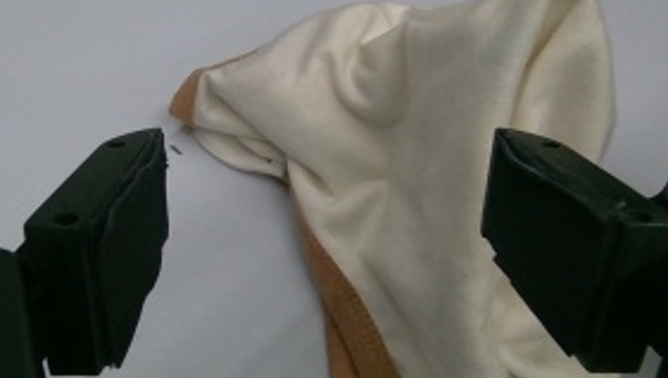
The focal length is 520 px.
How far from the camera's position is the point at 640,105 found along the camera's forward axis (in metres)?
0.293

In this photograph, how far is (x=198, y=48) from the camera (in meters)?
0.234

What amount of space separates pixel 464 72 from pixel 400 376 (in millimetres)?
93

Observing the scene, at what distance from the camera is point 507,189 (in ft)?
0.299

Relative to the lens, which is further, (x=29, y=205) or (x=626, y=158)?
(x=626, y=158)

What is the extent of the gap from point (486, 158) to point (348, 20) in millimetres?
85

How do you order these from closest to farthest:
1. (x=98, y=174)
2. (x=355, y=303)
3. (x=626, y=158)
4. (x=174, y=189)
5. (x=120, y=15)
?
(x=98, y=174)
(x=355, y=303)
(x=174, y=189)
(x=120, y=15)
(x=626, y=158)

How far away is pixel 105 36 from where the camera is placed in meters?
0.224

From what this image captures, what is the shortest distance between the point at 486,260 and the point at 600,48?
6.1cm

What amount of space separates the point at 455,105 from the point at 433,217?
0.032m

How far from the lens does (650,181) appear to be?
0.259 metres

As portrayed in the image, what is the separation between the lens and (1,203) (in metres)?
0.169

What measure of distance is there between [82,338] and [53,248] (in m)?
0.014

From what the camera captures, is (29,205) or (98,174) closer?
(98,174)

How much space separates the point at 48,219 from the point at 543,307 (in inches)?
2.93

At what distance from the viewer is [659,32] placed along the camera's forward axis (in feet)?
1.141

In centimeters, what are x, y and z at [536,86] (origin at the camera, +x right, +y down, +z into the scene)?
(5.2, -2.7, 13.7)

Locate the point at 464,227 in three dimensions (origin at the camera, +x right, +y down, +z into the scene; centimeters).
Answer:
(3.4, 1.0, 13.8)

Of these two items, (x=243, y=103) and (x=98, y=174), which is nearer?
(x=98, y=174)

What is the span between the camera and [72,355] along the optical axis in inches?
2.82

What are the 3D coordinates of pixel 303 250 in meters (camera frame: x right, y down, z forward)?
(-0.011, 0.022, 0.187)

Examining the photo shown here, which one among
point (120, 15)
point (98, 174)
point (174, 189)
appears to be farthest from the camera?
point (120, 15)

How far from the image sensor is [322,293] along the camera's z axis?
0.178 metres
